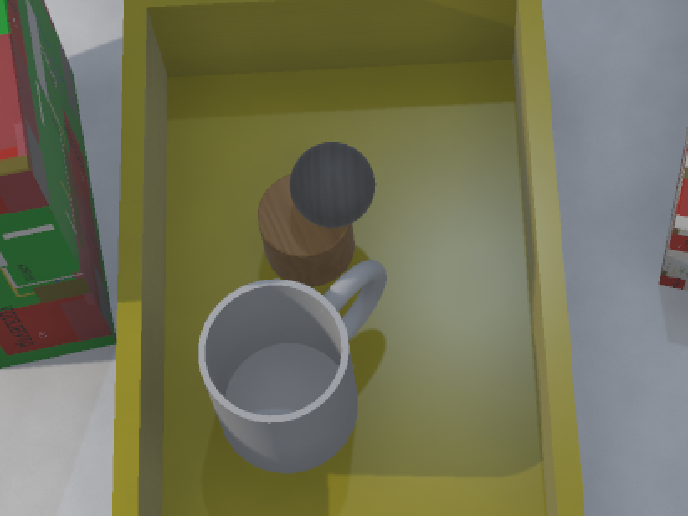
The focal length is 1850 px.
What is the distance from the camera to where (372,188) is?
852mm

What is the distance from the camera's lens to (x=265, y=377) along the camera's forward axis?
0.884 m

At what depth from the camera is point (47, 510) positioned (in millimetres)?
873

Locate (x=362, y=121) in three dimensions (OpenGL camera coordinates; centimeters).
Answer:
(0.9, 6.9, -93.8)

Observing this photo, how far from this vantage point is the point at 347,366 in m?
0.807

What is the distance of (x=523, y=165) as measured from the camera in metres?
0.906

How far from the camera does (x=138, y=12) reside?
886 millimetres

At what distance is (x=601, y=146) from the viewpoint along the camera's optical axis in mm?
928

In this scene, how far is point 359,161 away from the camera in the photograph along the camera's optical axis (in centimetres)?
84.7

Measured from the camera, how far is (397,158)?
929 mm

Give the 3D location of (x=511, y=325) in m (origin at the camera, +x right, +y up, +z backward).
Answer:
(0.080, -0.033, -0.892)
